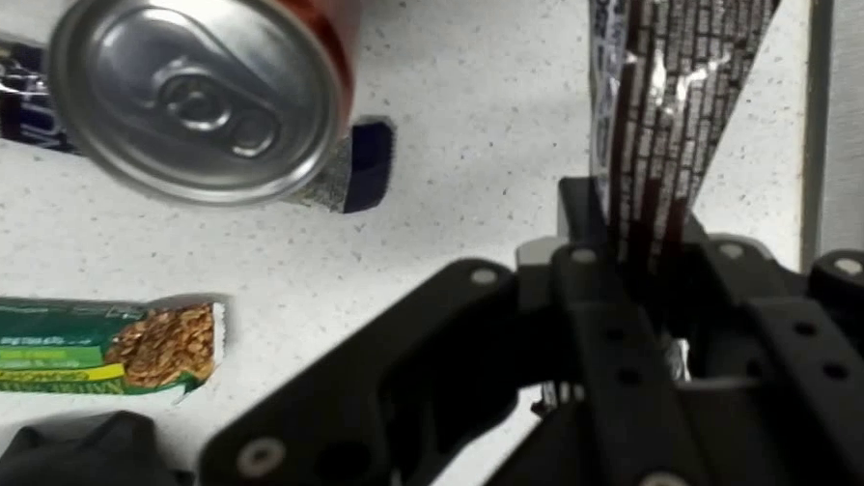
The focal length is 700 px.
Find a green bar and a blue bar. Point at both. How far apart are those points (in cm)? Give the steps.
Green bar: at (41, 345), depth ≈ 28.7 cm
Blue bar: at (1, 90), depth ≈ 22.5 cm
Difference in the image plane ≈ 10.2 cm
Depth difference = 28.7 - 22.5 = 6.2 cm
Total distance = sqrt(difference in the image plane^2 + depth difference^2) = sqrt(10.2^2 + 6.2^2) = 11.9 cm
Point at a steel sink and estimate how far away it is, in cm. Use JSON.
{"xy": [861, 50], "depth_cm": 25.7}
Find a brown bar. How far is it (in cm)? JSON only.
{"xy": [687, 50], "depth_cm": 11.8}
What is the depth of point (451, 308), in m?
0.112
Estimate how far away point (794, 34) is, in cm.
25.3
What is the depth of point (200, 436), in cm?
36.6
